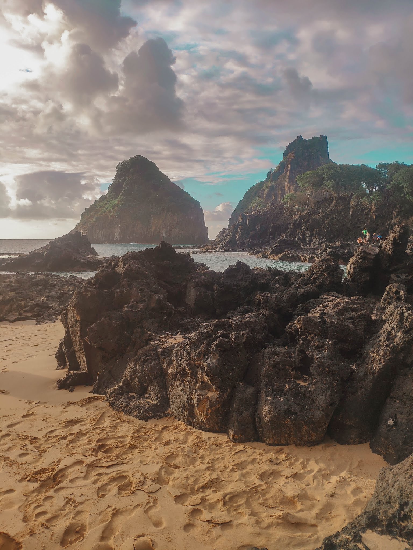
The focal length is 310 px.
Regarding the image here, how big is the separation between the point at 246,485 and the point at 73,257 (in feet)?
130

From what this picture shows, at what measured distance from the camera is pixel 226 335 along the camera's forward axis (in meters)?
4.84

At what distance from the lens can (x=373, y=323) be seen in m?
4.99

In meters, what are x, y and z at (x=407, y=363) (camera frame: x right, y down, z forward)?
(2.44, 1.08, 3.80)

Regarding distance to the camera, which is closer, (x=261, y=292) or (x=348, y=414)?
(x=348, y=414)

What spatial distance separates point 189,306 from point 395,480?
6250 millimetres

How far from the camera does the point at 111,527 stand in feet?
9.71

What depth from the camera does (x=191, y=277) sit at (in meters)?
9.04

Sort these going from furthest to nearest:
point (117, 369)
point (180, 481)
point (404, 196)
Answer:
point (404, 196)
point (117, 369)
point (180, 481)

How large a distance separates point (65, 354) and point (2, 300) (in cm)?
1028

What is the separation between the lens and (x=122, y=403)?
17.3ft

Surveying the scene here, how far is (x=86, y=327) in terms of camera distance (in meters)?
6.64

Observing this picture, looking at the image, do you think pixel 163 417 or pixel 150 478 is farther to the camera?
pixel 163 417

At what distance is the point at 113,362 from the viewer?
249 inches

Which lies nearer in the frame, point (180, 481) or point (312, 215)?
point (180, 481)

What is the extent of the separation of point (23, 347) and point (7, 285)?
11.3 m

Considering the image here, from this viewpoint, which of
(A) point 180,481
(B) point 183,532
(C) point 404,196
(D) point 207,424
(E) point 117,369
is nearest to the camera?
(B) point 183,532

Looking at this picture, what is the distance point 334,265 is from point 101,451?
6.48 m

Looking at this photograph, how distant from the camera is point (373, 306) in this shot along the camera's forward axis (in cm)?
663

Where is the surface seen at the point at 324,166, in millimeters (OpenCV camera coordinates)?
(25234, -23273, 67125)

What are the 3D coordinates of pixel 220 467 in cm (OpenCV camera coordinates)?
(17, 231, 374)

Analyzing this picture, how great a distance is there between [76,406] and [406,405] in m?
4.97

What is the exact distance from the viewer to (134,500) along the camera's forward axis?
3.27 metres
